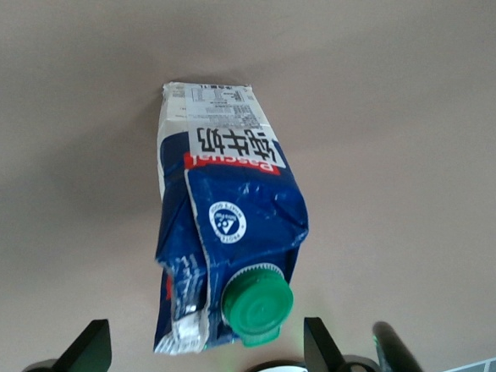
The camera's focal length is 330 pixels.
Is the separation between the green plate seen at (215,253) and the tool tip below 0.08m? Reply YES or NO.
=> I don't see the green plate anywhere in the frame.
